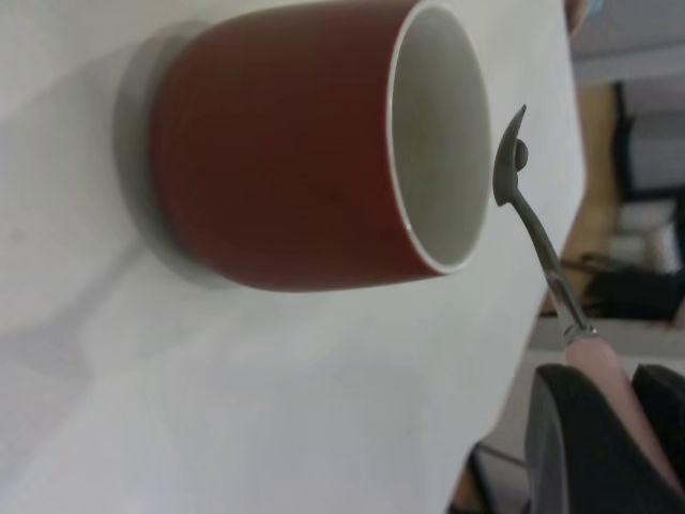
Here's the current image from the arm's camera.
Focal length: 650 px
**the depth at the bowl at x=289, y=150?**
Close to 17.4 cm.

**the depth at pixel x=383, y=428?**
Close to 34.4 cm.

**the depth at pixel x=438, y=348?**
Close to 40.4 cm.

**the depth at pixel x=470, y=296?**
Close to 45.0 cm.

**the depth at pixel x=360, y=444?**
Close to 32.3 cm.

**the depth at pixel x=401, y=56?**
Close to 20.6 cm.

